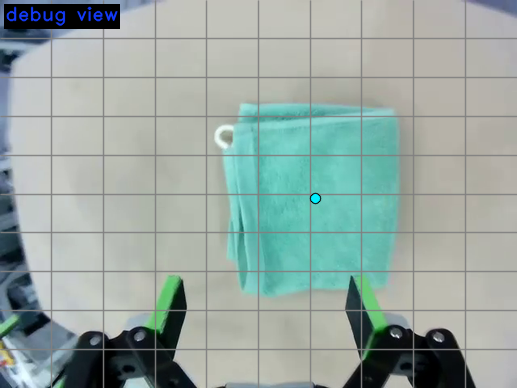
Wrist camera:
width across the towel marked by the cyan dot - 184 mm
